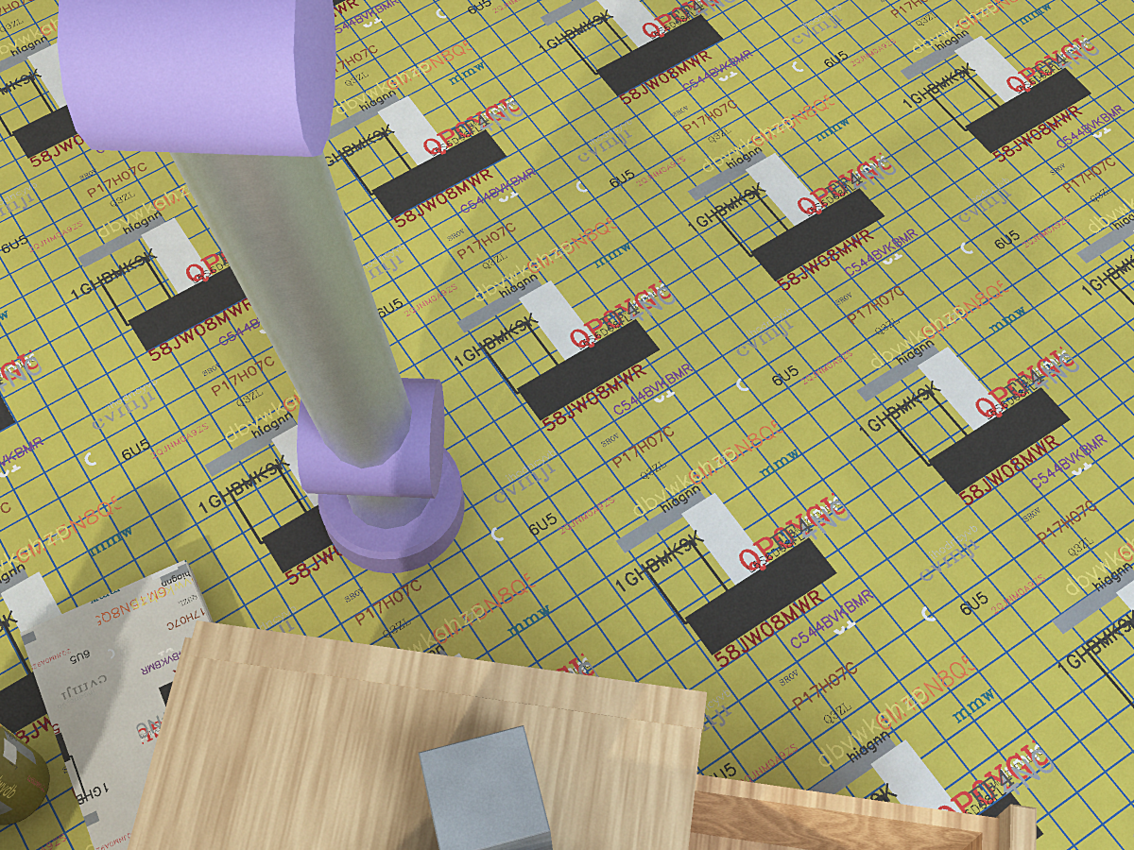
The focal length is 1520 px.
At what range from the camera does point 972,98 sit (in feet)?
4.119

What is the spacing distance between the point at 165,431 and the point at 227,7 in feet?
2.107

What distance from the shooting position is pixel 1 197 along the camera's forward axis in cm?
122.6

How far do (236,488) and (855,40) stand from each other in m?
0.638

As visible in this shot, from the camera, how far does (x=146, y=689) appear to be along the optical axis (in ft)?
3.354

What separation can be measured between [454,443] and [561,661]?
18.6cm

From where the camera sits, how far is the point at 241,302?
46.40 inches

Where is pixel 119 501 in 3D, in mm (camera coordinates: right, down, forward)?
(-326, 56, 1105)

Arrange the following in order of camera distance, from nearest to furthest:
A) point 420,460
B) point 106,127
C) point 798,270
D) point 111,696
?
point 106,127
point 420,460
point 111,696
point 798,270

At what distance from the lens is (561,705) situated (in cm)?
71.8

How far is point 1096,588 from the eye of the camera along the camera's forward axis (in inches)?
41.86

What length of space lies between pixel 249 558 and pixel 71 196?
1.178 ft

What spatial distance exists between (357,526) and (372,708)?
346 mm

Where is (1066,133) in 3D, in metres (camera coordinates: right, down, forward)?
(0.408, -0.238, 1.238)

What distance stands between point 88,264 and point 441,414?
0.369 meters

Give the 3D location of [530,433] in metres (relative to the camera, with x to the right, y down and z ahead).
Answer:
(-0.027, 0.006, 1.124)

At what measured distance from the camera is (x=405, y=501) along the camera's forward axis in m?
1.025

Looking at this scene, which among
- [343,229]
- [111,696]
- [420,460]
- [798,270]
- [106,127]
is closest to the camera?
[106,127]

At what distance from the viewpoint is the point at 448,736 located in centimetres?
71.3

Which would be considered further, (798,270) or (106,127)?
(798,270)

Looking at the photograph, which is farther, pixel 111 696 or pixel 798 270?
pixel 798 270

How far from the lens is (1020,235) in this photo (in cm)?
119.5

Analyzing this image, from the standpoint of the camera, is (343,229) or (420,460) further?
(420,460)
